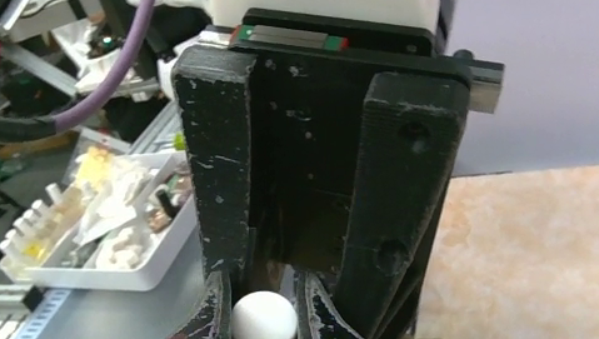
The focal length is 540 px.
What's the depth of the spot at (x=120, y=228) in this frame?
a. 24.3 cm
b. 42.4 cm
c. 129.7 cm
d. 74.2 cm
d
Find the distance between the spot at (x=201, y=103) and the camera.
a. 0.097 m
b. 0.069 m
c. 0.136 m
c
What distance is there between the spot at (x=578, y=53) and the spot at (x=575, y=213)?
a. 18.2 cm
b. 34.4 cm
a
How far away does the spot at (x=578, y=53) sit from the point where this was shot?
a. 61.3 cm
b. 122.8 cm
a
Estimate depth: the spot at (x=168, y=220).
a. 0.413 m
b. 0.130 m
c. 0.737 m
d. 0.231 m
c
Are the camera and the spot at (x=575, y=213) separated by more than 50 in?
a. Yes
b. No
b
